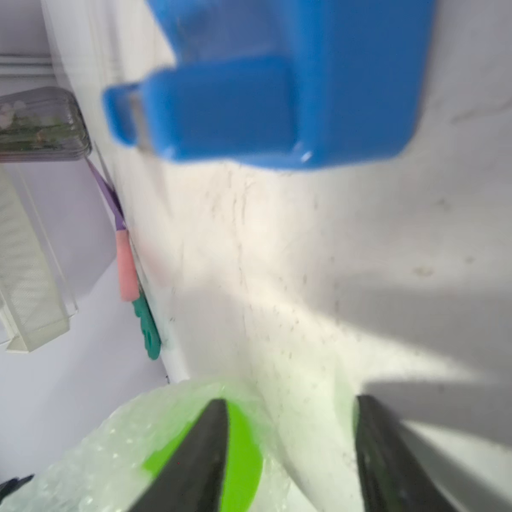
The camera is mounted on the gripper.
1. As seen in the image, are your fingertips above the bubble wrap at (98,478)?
Yes
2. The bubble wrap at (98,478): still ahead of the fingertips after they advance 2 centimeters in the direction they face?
No
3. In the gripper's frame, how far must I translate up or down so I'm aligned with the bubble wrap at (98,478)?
Down: 5.7 centimeters
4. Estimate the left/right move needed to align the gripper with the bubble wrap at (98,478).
Left: 8.7 centimeters
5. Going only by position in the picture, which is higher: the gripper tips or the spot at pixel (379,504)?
The gripper tips
